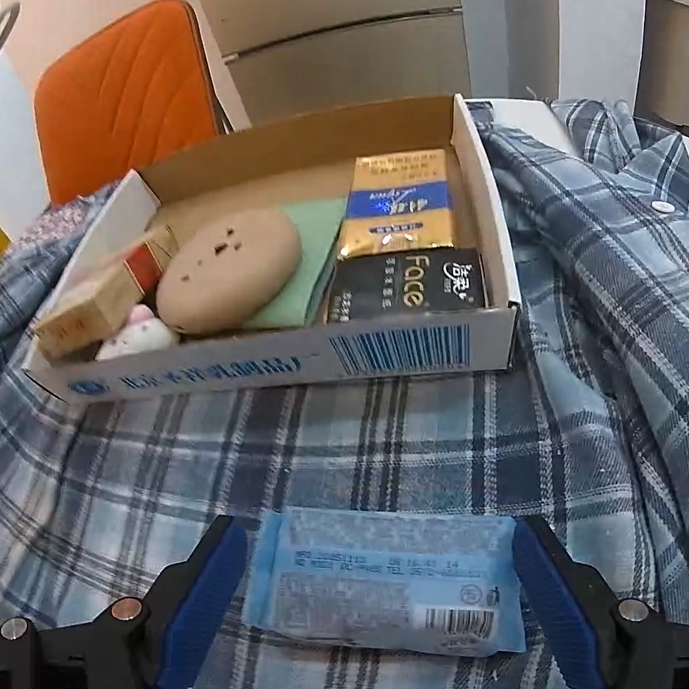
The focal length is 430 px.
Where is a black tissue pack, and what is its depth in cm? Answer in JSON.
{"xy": [406, 288], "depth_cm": 16.7}
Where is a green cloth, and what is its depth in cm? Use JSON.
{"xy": [304, 263], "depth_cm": 20.1}
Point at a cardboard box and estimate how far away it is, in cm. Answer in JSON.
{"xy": [311, 362], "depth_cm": 16.4}
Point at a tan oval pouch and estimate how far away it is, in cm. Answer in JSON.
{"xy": [234, 267], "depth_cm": 18.9}
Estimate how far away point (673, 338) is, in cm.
12.5
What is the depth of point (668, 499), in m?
0.12
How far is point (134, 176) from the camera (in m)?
0.25
